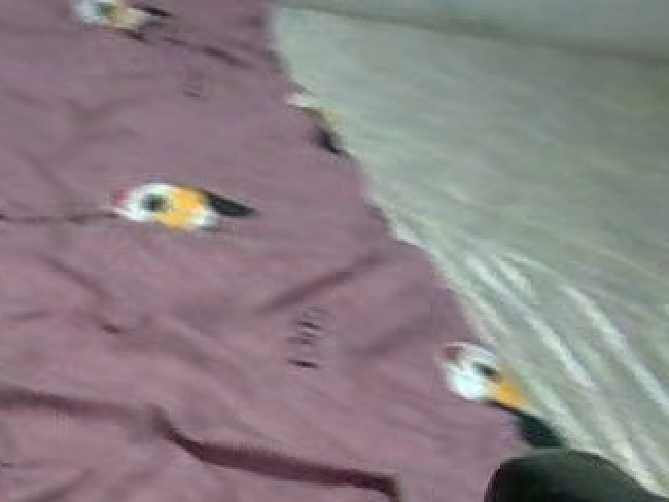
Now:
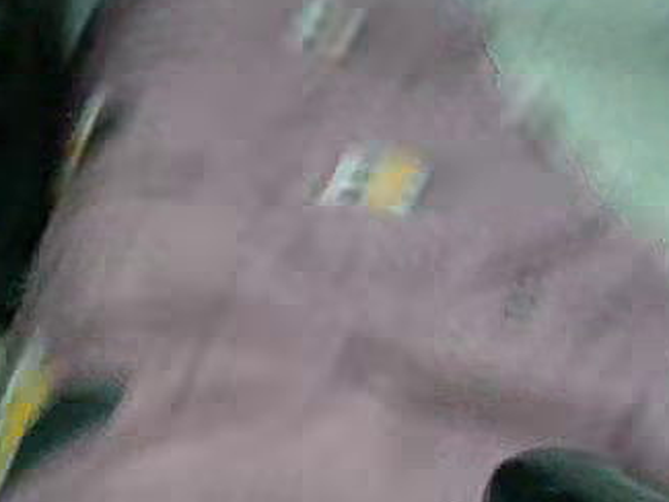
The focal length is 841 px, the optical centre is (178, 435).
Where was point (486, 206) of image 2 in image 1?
[274, 224]
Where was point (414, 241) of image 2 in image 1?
[209, 276]
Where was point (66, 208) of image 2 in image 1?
out of view
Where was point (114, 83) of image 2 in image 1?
out of view
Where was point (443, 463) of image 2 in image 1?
out of view
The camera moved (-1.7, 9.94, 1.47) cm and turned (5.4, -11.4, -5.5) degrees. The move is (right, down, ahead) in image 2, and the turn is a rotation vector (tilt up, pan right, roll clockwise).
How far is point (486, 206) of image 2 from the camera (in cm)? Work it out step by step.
In image 1: (274, 224)
Lens distortion: small
Without the rotation = (274, 224) rotated by (-5.4, 11.4, 5.5) degrees = (463, 318)
Parallax in y = 318 − 206 = 112 px
Pixels from centre = 318 − 435 = -117 px
Depth = (focal length × move down − pixels from centre × move ahead) / parallax = (841 × 9.94 − (-117) × 1.47) / 112 = (8359.54 − (-171.99)) / 112 = 8531.53 / 112 = 76.2 cm
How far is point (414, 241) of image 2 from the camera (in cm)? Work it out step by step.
In image 1: (209, 276)
Lens distortion: small
Without the rotation = (209, 276) rotated by (-5.4, 11.4, 5.5) degrees = (390, 365)
Parallax in y = 365 − 241 = 124 px
Pixels from centre = 365 − 435 = -70 px
Depth = (focal length × move down − pixels from centre × move ahead) / parallax = (841 × 9.94 − (-70) × 1.47) / 124 = (8359.54 − (-102.9)) / 124 = 8462.44 / 124 = 68.2 cm
